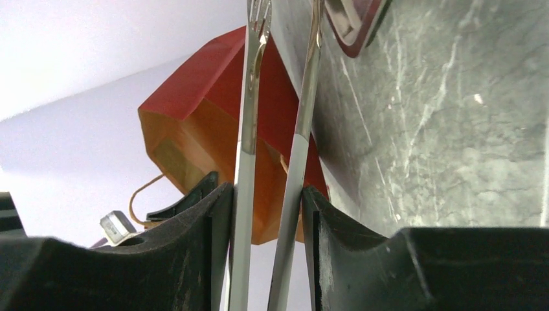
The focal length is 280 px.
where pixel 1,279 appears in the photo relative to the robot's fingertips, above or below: Below
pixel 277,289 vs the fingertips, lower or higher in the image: Lower
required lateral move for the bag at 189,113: Left
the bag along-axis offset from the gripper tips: 6 in
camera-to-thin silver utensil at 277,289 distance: 5 in
